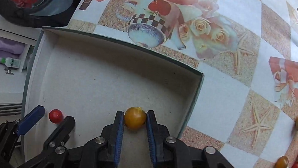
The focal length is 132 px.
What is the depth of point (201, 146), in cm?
11.2
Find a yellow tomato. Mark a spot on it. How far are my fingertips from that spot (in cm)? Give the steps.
Where the fingertips would meet: at (135, 118), depth ≈ 12.9 cm
Yellow tomato: at (135, 117), depth ≈ 11.3 cm
Ahead = object depth − fingertip depth = 11.3 − 12.9 = -1.6 cm
Right of the fingertips ≈ 0.0 cm
Down from the fingertips ≈ -0.5 cm
Distance = √(ahead² + right² + down²) = √((-1.6)² + 0.0² + (-0.5)²) = 1.7 cm
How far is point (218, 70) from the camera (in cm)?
11.1
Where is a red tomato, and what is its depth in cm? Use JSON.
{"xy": [56, 116], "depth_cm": 14.3}
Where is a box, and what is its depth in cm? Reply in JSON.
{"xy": [115, 42], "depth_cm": 10.9}
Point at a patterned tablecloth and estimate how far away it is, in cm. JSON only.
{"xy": [234, 25], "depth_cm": 10.5}
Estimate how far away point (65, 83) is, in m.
0.16
